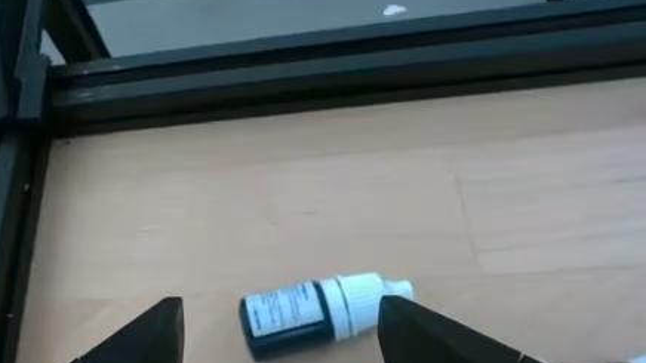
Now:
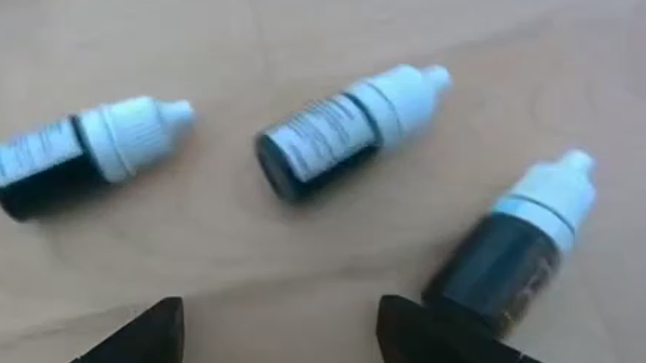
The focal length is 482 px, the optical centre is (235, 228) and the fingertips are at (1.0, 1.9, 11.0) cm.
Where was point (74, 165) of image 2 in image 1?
[315, 328]
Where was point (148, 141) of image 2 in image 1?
[374, 313]
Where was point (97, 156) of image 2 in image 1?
[334, 323]
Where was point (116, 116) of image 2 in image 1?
[352, 290]
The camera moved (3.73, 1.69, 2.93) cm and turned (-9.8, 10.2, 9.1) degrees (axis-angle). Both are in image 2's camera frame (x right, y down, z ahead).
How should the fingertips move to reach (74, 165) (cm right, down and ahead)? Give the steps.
Match in image 1: (315, 328)
Lens distortion: small
Corrected for the turn = (315, 328) rotated by (9.8, -10.2, -9.1) degrees = (236, 237)
Shift in x = 236 − 74 = 162 px
Pixels from centre = 236 − 235 = 1 px
Depth = (focal length × move right − pixels from centre × move ahead) / shift = (482 × 3.73 − 1 × 2.93) / 162 = (1797.86 − 2.93) / 162 = 1794.93 / 162 = 11.1 cm
Right of the camera = (x − centre x) × depth / focal length = (74 − 235) × 11.1 / 482 = -3.7 cm
Down from the camera = (y − centre y) × depth / focal length = (165 − 228) × 11.1 / 482 = -1.5 cm
From the fingertips = (right, down, depth) − fingertips = (-3.7, -1.5, 11.1) − (1.0, 1.9, 11.0) = (-4.7, -3.4, 0.1) cm
Between the fingers? no
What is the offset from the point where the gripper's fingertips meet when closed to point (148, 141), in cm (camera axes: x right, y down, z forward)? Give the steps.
Match in image 1: (374, 313)
Lens distortion: small
Corrected for the turn = (374, 313) rotated by (9.8, -10.2, -9.1) degrees = (288, 213)
Shift in x = 288 − 148 = 140 px
Pixels from centre = 288 − 235 = 53 px
Depth = (focal length × move right − pixels from centre × move ahead) / shift = (482 × 3.73 − 53 × 2.93) / 140 = (1797.86 − 155.29) / 140 = 1642.57 / 140 = 11.7 cm
Right of the camera = (x − centre x) × depth / focal length = (148 − 235) × 11.7 / 482 = -2.1 cm
Down from the camera = (y − centre y) × depth / focal length = (141 − 228) × 11.7 / 482 = -2.1 cm
From the fingertips = (right, down, depth) − fingertips = (-2.1, -2.1, 11.7) − (1.0, 1.9, 11.0) = (-3.1, -4.0, 0.7) cm
Between the fingers? no
